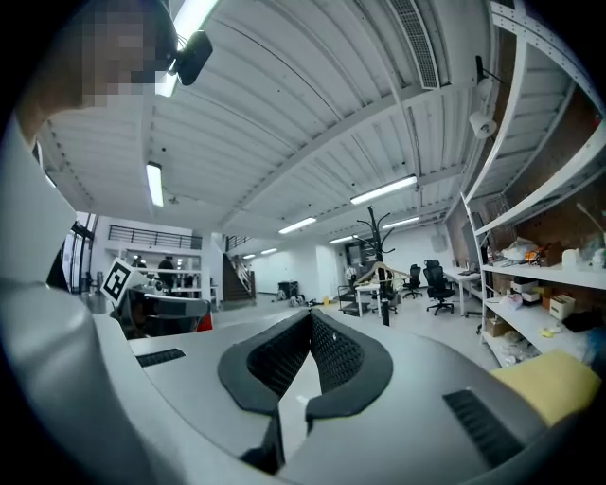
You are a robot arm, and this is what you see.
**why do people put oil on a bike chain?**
it cuts down friction and wear and helps keep rust away.

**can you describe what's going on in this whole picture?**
it's a fisheye view from a gripper looking out across a bright indoor workspace with a white ribbed ceiling and strip lights. there are cluttered shelves on the right, desks and black office chairs further back, and a staircase toward the left. part of a person with a blurred-out face shows at the top left.

**distance from camera to pixel (x=290, y=199) in feet?**
10.3 feet

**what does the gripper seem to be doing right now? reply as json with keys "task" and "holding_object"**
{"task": "no clear task, the gripper is just facing out into the room", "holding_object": false}

**When you look at this picture and think about how far things are from the camera, which would you say is nearer, the spot seen at (x=384, y=297) or pixel (x=243, y=215)?**
the spot seen at (x=384, y=297)

**How far away from the viewer does pixel (x=252, y=135) sit in feet?**
4.9 feet

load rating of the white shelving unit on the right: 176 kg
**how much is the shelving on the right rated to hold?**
176 kg

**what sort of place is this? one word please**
workshop

